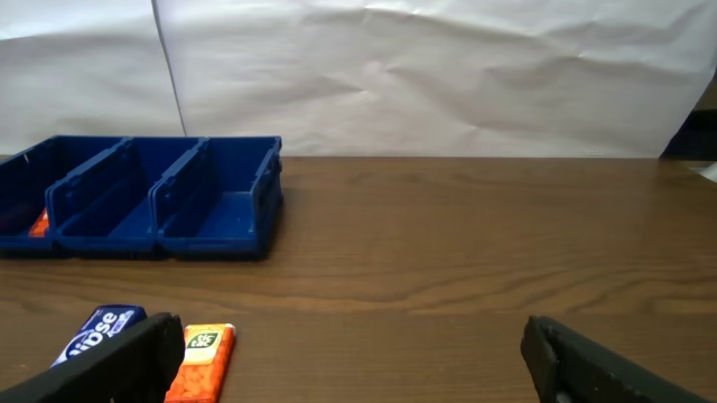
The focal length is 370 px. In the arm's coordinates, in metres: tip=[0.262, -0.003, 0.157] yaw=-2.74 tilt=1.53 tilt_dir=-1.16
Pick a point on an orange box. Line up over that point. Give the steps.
Orange box: pixel (197, 382)
Where the gripper would land: below the picture
Gap right in the picture ≈ -0.109 m
Gap up in the picture ≈ 0.077 m
Picture right, in the arm's axes = (cos(yaw), sin(yaw)) = (cos(-2.74), sin(-2.74)) = (-0.920, -0.391)
Picture up, in the arm's axes = (-sin(yaw), cos(yaw)) = (0.391, -0.920)
Move = gap right · picture right + gap up · picture up = -0.109 · (-0.920, -0.391) + 0.077 · (0.391, -0.920) = (0.130, -0.028) m
Target = tip + move = (0.262, -0.003) + (0.130, -0.028) = (0.392, -0.031) m
Length of the move = √(0.130² + (-0.028)²) = 0.133 m
Lined up already (within 0.02 m)? 0.133 ≥ 0.02, so no
